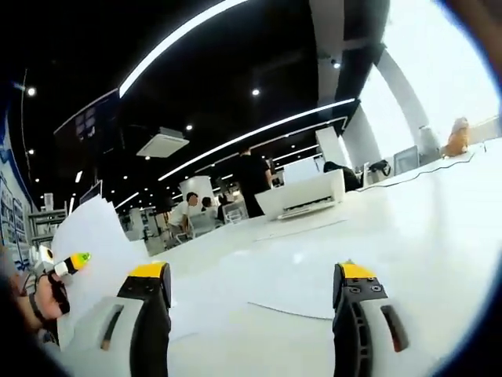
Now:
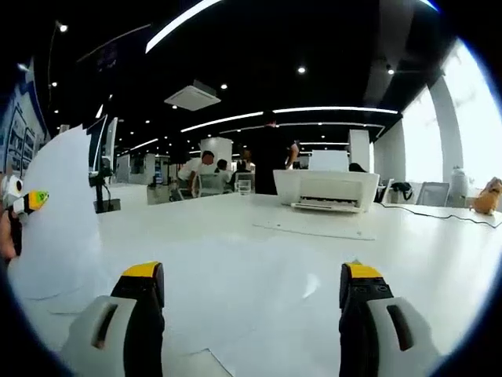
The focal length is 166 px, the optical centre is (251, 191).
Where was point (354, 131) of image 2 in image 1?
[319, 131]
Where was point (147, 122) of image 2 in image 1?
[125, 177]
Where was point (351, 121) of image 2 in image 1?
[314, 123]
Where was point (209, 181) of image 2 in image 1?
[198, 221]
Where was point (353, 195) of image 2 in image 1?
[327, 193]
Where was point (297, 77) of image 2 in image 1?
[253, 99]
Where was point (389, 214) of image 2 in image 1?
[363, 196]
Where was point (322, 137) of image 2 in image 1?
[292, 146]
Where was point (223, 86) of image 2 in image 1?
[189, 127]
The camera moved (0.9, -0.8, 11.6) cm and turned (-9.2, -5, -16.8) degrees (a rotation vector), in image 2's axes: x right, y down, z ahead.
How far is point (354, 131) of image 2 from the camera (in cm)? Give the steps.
Match in image 1: (319, 131)
Lens distortion: too large to triangulate
Estimated depth ≈ 445.7 cm
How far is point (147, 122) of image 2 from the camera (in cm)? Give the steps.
Match in image 1: (125, 177)
Lens distortion: too large to triangulate
Estimated depth ≈ 391.2 cm
